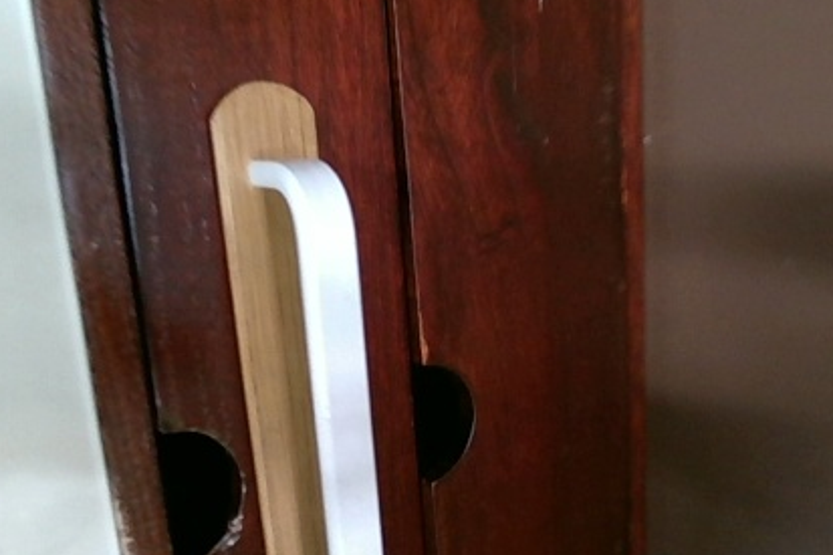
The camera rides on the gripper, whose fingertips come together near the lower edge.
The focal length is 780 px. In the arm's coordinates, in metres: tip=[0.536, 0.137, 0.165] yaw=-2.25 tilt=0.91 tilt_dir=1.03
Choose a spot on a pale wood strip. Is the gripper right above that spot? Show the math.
Pale wood strip: pixel (263, 398)
Spot straight below the gripper: (813, 356)
Offset right in the picture ≈ -0.075 m
Offset up in the picture ≈ 0.005 m (measured in the arm's xy plane; from this camera angle, the point appears below the landing spot)
Picture right, in the arm's axes = (cos(yaw), sin(yaw)) = (cos(-2.25), sin(-2.25)) = (-0.628, -0.778)
Picture up, in the arm's axes = (-sin(yaw), cos(yaw)) = (0.778, -0.628)
Move = offset right × picture right + offset up × picture up = -0.075 × (-0.628, -0.778) + 0.005 × (0.778, -0.628) = (0.051, 0.055) m
New position = tip + move = (0.536, 0.137) + (0.051, 0.055) = (0.587, 0.192) m
Distance to move = √(0.051² + 0.055²) = 0.075 m
Lined up (within 0.02 m)? 0.075 ≥ 0.02, so no
